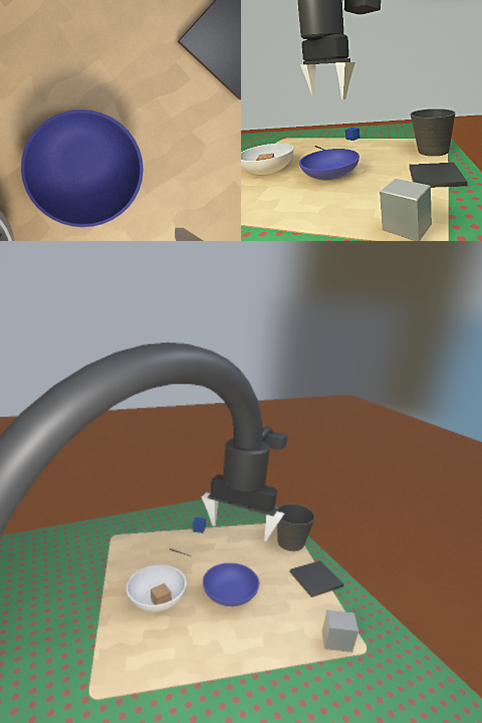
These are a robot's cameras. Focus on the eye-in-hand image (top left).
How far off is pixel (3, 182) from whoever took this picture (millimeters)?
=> 287 mm
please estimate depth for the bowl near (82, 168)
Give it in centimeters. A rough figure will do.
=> 29 cm
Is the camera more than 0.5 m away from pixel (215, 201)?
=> No
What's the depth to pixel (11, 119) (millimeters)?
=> 277 mm
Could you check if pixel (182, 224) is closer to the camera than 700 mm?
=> Yes
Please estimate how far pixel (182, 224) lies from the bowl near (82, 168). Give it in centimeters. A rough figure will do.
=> 12 cm
